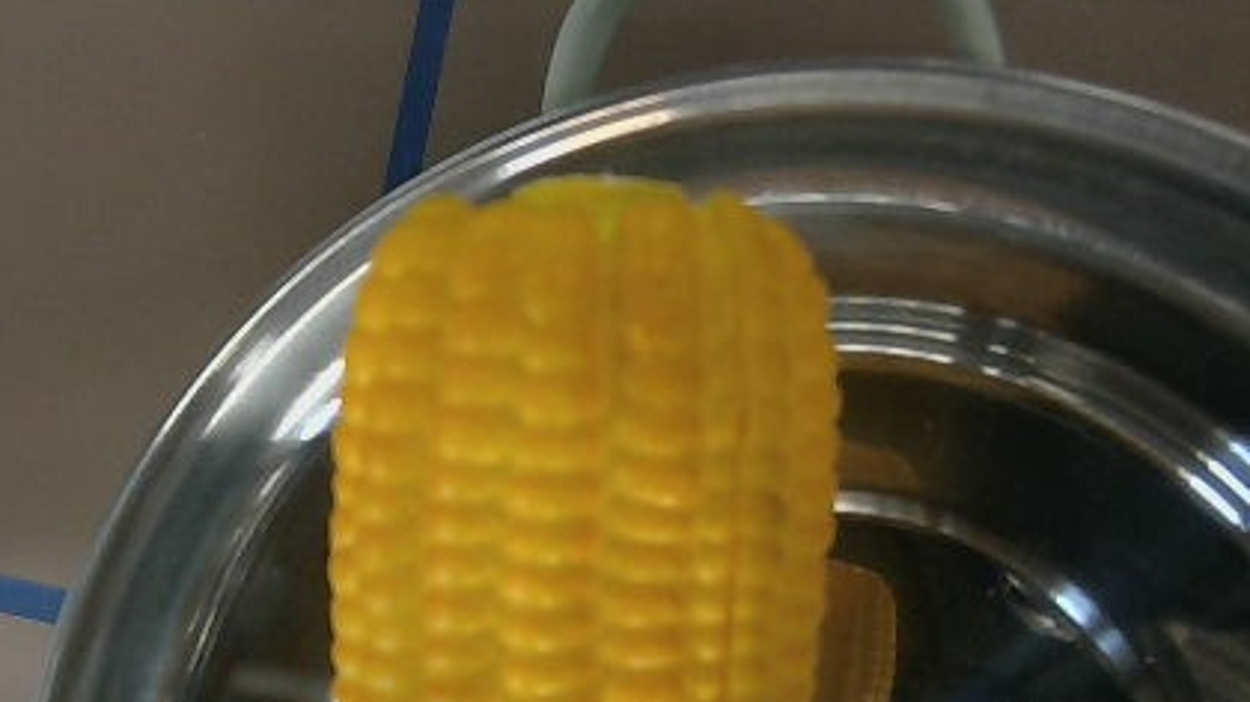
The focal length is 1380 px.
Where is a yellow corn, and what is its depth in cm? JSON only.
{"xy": [584, 510], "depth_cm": 12.1}
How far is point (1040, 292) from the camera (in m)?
0.21
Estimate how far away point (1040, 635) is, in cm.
25.5
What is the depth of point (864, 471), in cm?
26.2
